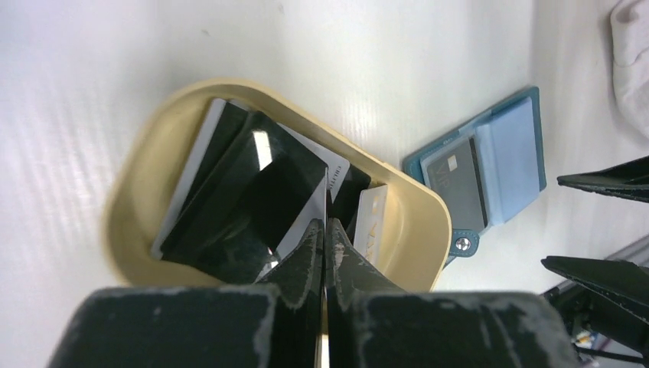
The camera is separated from pixel (x=284, y=312) by 39 mm.
The camera is separated from pixel (x=263, y=205) by 176 mm.
From pixel (x=29, y=188) to pixel (x=263, y=205) it is 100 mm.
The distance between the camera and pixel (x=52, y=236) comes out to 147 mm.
Pixel (x=321, y=172) has a depth from the camera of 188 mm.
Relative to the camera, pixel (x=256, y=155) sits at a depth of 169 mm.
From the viewpoint of this photo, pixel (x=29, y=188) is 140 mm away.
